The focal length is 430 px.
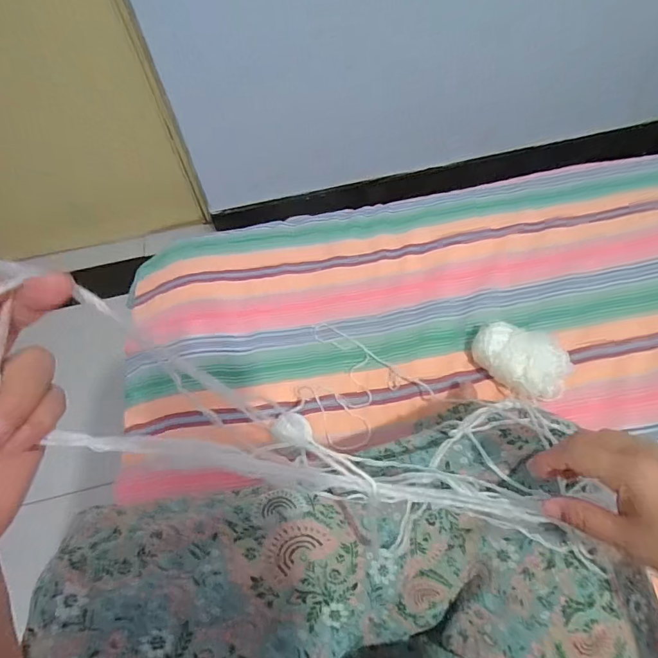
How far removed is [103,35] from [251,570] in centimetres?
155.0

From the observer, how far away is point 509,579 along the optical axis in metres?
0.357

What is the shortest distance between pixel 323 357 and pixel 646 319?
472mm

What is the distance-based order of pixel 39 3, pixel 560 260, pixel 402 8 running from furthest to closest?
pixel 402 8, pixel 39 3, pixel 560 260

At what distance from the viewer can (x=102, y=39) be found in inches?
50.97

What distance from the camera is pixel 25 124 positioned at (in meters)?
1.252

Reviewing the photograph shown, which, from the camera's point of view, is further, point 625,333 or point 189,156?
point 189,156

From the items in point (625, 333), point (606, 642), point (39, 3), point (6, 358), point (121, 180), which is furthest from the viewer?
point (121, 180)

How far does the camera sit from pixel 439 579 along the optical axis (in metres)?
0.390

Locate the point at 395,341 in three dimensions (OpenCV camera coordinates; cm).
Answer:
(10.1, 1.9, 64.9)

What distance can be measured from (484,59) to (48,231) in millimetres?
1521

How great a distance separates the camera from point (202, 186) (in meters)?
1.299

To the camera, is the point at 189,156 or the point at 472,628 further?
the point at 189,156

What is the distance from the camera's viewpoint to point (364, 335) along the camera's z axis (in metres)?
0.654

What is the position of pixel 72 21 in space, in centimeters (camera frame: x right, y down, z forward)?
(-73.3, -88.1, 122.8)

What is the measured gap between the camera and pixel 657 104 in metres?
1.373

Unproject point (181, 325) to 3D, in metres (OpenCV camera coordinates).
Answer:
(-0.232, -0.006, 0.674)

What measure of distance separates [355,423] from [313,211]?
3.316ft

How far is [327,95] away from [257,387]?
3.568ft

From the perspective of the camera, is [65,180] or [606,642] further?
[65,180]

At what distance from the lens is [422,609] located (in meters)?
0.399

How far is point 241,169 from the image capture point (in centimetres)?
133.8

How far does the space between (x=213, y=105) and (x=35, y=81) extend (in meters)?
0.512
